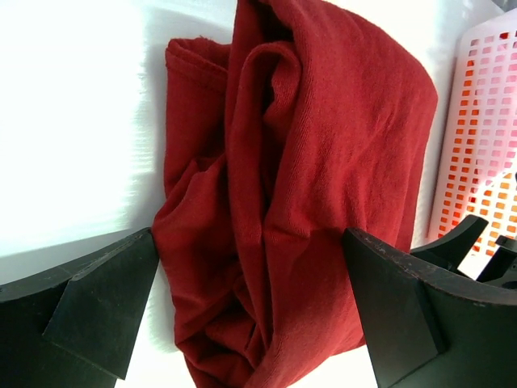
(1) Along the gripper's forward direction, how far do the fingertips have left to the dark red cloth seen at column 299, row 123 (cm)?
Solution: 0.7 cm
